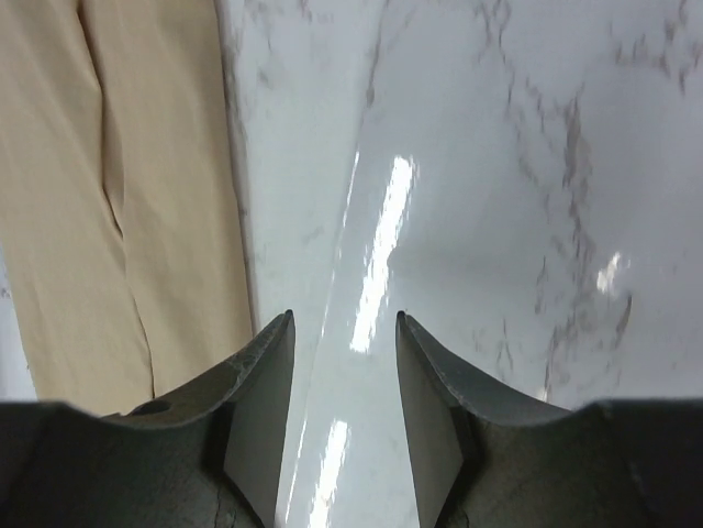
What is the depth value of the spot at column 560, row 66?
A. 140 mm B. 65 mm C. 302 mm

A. 140 mm

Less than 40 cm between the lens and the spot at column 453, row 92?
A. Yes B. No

A. Yes

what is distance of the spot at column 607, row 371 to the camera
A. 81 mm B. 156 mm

B. 156 mm

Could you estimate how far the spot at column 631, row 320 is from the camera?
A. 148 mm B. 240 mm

A. 148 mm

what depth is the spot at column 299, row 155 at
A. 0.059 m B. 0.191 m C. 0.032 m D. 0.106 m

B. 0.191 m

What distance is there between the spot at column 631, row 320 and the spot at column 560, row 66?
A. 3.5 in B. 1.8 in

A. 3.5 in

